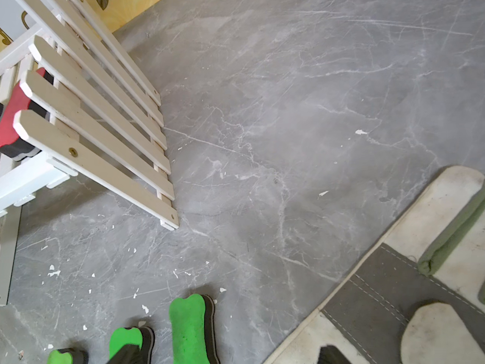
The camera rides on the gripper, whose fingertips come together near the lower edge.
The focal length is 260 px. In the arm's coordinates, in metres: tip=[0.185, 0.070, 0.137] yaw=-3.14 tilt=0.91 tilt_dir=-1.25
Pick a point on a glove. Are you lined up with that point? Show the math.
Glove: pixel (443, 358)
Spot straight below the gripper: (286, 341)
Error right in the image ≈ 0.103 m
Error up in the image ≈ -0.007 m
Image right, in the arm's axes = (cos(yaw), sin(yaw)) = (cos(-3.14), sin(-3.14)) = (-1.000, -0.002)
Image up, in the arm's axes = (-sin(yaw), cos(yaw)) = (0.002, -1.000)
Move = error right * image right + error up * image up = 0.103 * (-1.000, -0.002) + (-0.007) * (0.002, -1.000) = (-0.103, 0.007) m
Target = tip + move = (0.185, 0.070) + (-0.103, 0.007) = (0.082, 0.077) m
Length of the move = sqrt((-0.103)^2 + 0.007^2) = 0.103 m
Lined up (within 0.02 m)? 0.103 >= 0.02, so no
